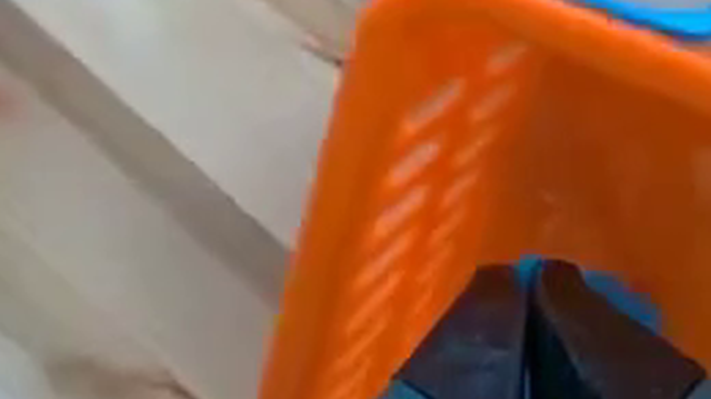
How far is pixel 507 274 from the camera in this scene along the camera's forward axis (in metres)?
0.097

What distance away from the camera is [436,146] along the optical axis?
106mm

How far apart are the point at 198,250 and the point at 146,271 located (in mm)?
14

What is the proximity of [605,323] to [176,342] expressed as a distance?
12.0 cm

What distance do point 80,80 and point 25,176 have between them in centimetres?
2.7

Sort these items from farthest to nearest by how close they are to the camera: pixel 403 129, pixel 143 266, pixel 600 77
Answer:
pixel 143 266
pixel 600 77
pixel 403 129

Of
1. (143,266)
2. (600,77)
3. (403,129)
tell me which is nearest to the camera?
(403,129)

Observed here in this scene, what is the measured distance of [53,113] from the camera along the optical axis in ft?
0.562

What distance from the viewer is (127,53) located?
15.9cm

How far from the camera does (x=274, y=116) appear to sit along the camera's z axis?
154mm

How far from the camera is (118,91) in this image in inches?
6.44

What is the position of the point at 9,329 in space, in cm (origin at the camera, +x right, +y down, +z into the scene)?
(-7.4, 2.8, 20.2)

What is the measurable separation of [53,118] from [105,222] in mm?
22

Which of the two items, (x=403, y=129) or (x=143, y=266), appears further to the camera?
(x=143, y=266)

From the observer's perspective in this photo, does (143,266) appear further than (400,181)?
Yes

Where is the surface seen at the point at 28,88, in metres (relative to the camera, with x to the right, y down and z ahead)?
(-0.060, -0.021, 0.170)

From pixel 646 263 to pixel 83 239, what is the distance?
109 mm

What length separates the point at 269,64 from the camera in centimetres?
15.0

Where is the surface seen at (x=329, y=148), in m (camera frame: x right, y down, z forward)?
(-0.002, -0.005, 0.085)

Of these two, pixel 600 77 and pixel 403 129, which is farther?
pixel 600 77

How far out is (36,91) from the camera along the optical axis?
6.70 inches

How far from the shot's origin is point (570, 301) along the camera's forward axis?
9.0 cm
